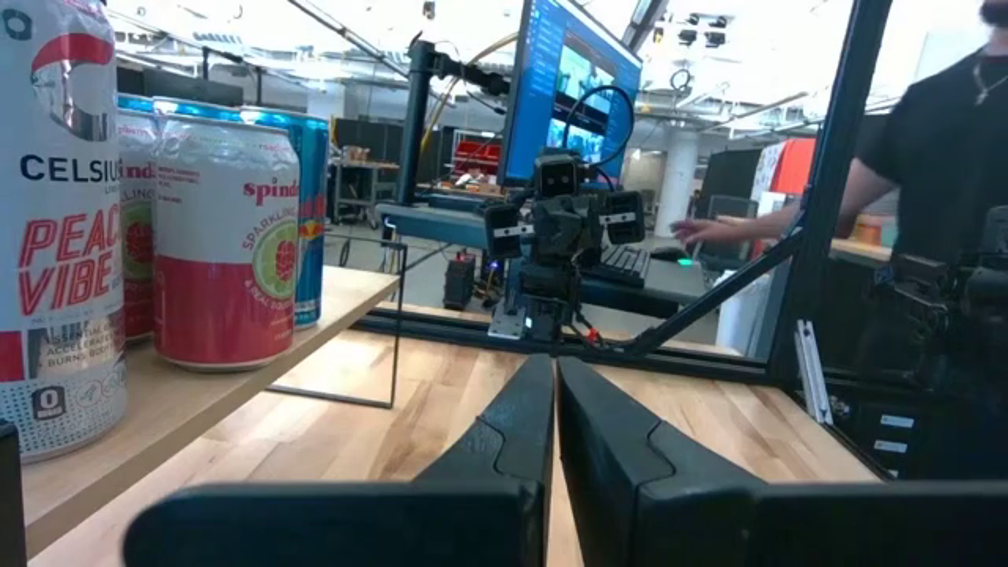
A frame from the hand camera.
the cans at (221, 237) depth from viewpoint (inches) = 9.2
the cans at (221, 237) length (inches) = 4.6
